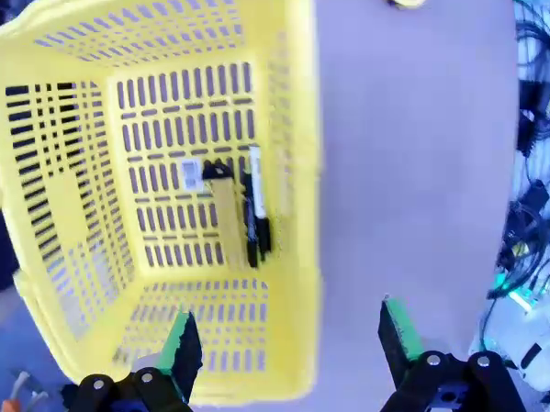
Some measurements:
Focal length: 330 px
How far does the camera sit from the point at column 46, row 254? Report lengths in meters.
Approximately 0.256 meters.
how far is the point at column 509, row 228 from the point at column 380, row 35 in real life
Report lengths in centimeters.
Close to 48.7 centimeters.
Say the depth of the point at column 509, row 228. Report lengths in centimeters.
About 56.3 centimeters from the camera.
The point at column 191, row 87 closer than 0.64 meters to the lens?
yep
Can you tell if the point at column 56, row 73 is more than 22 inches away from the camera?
nope
